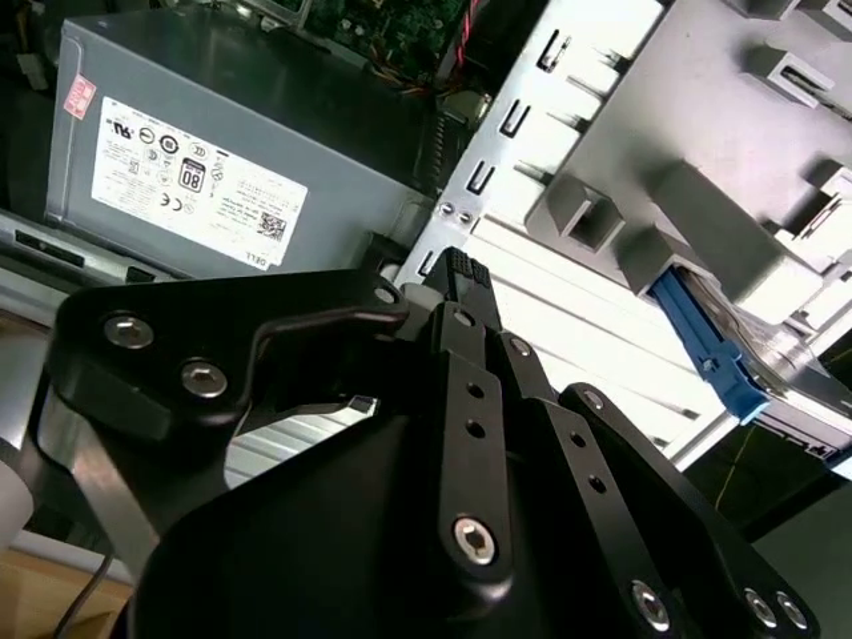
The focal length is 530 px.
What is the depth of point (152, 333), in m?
0.075
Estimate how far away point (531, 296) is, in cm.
40.4
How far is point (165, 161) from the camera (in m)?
0.197
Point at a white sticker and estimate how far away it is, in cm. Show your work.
Pixel: (164, 176)
Opposite edges: (98, 147), (292, 231)
Span in the image = sqrt((292 - 98)^2 + (231 - 147)^2) = 211 px
True span ≈ 7.7 cm
Distance = focal length * true span / span in the image = 530 * 7.7 / 211 = 19.3 cm
